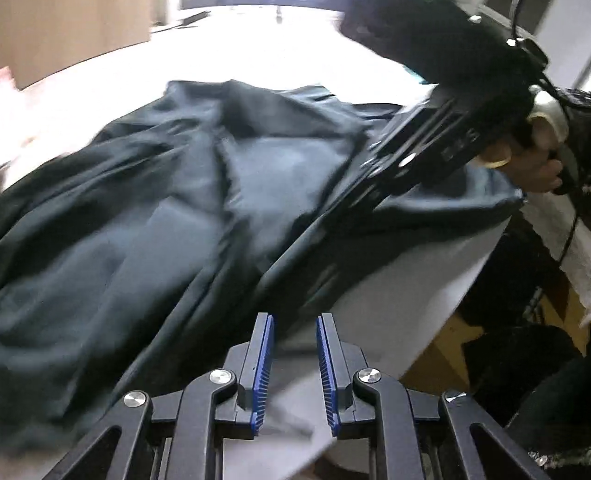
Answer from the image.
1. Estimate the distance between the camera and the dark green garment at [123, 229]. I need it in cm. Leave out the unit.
15.7
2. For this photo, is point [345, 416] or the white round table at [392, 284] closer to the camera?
point [345, 416]
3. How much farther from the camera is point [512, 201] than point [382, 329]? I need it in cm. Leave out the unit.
8.0
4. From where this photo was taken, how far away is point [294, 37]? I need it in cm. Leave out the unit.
45.0
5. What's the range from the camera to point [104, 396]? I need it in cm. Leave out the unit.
10.8
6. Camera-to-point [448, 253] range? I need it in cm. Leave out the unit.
22.3
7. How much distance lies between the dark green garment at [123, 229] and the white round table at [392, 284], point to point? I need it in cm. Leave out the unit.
18.5
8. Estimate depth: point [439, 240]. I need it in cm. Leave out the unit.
22.7
